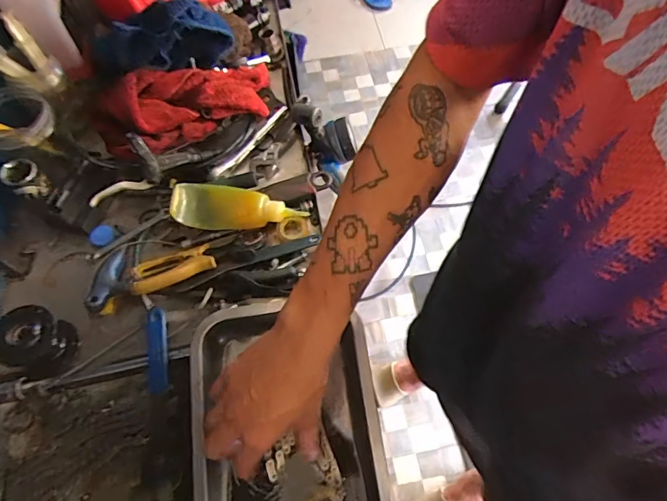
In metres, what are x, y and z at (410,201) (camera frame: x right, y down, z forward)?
(0.063, -0.040, 0.364)

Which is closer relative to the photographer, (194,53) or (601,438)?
(601,438)

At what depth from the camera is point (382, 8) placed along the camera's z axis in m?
2.138

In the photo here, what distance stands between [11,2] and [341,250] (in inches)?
22.71

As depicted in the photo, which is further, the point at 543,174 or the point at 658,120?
the point at 543,174

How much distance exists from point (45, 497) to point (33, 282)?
0.859 feet

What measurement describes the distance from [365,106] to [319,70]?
0.299 metres

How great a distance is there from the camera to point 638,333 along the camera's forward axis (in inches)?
9.63

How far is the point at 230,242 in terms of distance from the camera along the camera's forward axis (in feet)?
1.922

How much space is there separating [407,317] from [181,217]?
1.021m

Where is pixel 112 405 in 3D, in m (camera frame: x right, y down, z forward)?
(-0.252, 0.177, 0.507)

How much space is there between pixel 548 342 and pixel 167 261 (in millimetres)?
447

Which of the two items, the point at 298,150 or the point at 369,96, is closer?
the point at 298,150

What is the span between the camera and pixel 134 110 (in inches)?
23.23

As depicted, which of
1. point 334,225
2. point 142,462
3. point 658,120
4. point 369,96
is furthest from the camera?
point 369,96

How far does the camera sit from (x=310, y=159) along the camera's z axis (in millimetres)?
671

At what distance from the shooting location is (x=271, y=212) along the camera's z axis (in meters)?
0.566

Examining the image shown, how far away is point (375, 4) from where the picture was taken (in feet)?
7.051

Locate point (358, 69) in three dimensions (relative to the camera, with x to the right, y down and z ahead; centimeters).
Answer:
(10.9, -80.5, 198.1)

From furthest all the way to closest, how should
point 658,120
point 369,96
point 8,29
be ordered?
point 369,96 → point 8,29 → point 658,120

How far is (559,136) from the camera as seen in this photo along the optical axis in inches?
10.76

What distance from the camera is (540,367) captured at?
1.118 feet

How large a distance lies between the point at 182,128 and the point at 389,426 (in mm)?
1067
